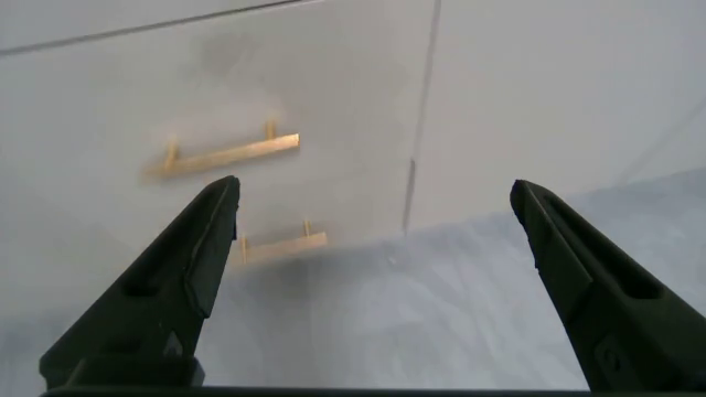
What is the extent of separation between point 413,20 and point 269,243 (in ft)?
1.46

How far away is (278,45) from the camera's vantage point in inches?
13.32

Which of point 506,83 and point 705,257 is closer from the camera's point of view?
point 506,83

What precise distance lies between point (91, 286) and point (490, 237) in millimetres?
779

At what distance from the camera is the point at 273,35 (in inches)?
12.94

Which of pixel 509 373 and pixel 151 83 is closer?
pixel 151 83

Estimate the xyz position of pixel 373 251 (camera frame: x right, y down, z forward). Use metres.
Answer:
(0.046, 0.116, 0.759)

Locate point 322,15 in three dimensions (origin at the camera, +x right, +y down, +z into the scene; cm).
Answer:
(-2.6, -16.3, 32.3)

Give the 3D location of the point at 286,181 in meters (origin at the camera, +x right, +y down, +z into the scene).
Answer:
(-0.091, -0.022, 0.502)

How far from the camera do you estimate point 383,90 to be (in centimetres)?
41.2

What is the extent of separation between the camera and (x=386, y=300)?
0.71 meters

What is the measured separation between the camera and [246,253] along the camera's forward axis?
23.83 inches

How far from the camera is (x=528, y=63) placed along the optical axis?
43.4 cm

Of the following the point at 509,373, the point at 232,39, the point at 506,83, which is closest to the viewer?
the point at 232,39

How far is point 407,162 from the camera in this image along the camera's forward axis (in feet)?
1.78

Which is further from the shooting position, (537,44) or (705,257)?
(705,257)

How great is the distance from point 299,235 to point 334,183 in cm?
15.7

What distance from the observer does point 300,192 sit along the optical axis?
1.754ft

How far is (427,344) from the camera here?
663 millimetres

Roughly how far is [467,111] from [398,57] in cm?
15.4

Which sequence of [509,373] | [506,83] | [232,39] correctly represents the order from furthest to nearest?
[509,373]
[506,83]
[232,39]

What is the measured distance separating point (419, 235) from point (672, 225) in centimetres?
52.5

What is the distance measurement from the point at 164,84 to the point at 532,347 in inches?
27.78
